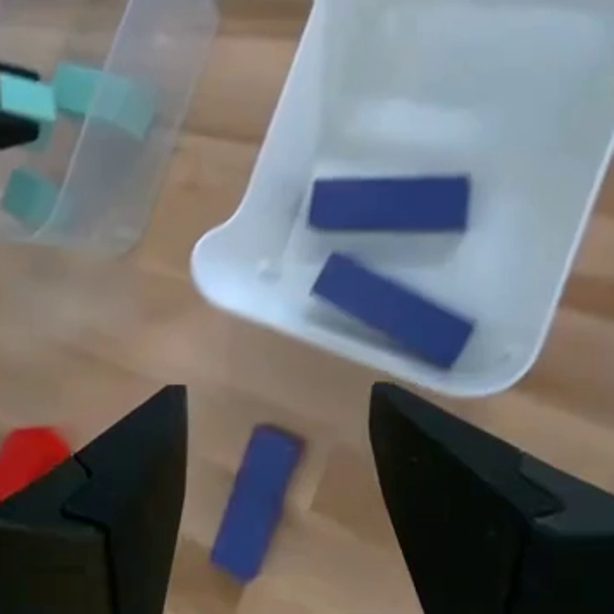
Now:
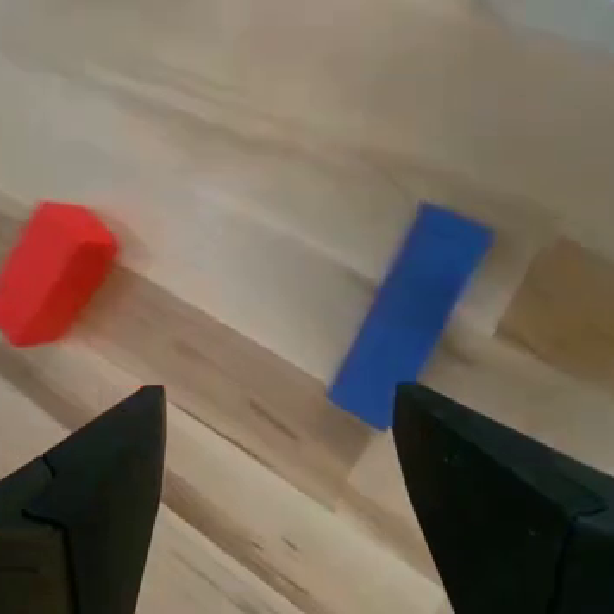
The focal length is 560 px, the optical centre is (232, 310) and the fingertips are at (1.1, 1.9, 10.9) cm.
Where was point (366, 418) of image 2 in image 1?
[238, 571]
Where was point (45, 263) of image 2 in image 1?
[19, 471]
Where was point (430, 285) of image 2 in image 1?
[263, 478]
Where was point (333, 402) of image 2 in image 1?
[215, 562]
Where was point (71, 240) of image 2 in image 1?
[40, 451]
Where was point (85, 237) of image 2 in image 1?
[49, 449]
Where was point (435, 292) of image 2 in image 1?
[267, 483]
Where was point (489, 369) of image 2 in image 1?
[309, 533]
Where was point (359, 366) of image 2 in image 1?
[225, 535]
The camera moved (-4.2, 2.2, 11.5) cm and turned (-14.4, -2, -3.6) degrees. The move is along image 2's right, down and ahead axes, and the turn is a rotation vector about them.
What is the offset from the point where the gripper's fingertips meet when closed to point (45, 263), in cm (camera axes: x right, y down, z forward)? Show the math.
Same point in image 1: (19, 471)
Lens distortion: small
Without the rotation = (19, 471) rotated by (14.4, 2, 3.6) degrees = (43, 313)
Shift in y = 313 − 263 = 50 px
Pixels from centre = 313 − 310 = 3 px
Depth = (focal length × move down − pixels from centre × move ahead) ÷ shift = (560 × 2.2 − 3 × 11.5) ÷ 50 = (1232 − 34.5) ÷ 50 = 1197.5 ÷ 50 = 23.9 cm
Right of the camera = (x − centre x) × depth ÷ focal length = (45 − 232) × 23.9 ÷ 560 = -8.0 cm
Down from the camera = (y − centre y) × depth ÷ focal length = (263 − 310) × 23.9 ÷ 560 = -2.0 cm
From the fingertips = (right, down, depth) − fingertips = (-8.0, -2.0, 23.9) − (1.1, 1.9, 10.9) = (-9.1, -3.9, 13.0) cm
Between the fingers? no
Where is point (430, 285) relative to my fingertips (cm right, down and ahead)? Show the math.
Same point in image 1: (263, 478)
Lens distortion: small
Without the rotation = (263, 478) rotated by (14.4, 2, 3.6) degrees = (275, 335)
Shift in x = 275 − 430 = -155 px
Pixels from centre = 275 − 232 = 43 px
Depth = (focal length × move right − pixels from centre × move ahead) ÷ shift = (560 × (-4.2) − 43 × 11.5) ÷ (-155) = (-2352 − 494.5) ÷ (-155) = -2846.5 ÷ (-155) = 18.4 cm
Right of the camera = (x − centre x) × depth ÷ focal length = (430 − 232) × 18.4 ÷ 560 = 6.5 cm
Down from the camera = (y − centre y) × depth ÷ focal length = (285 − 310) × 18.4 ÷ 560 = -0.8 cm
From the fingertips = (right, down, depth) − fingertips = (6.5, -0.8, 18.4) − (1.1, 1.9, 10.9) = (5.4, -2.7, 7.5) cm
Between the fingers? no
